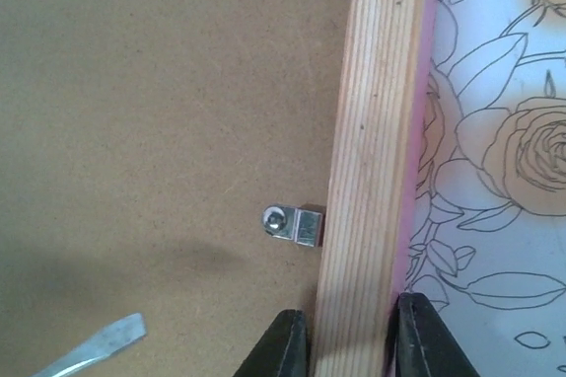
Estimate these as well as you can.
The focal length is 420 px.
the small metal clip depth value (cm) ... 9.8
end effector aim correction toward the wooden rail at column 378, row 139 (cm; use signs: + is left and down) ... -0.9, -4.2
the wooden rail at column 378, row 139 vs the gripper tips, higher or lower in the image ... higher
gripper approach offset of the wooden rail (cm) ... 1.2
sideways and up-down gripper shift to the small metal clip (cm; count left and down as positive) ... +0.9, -2.1
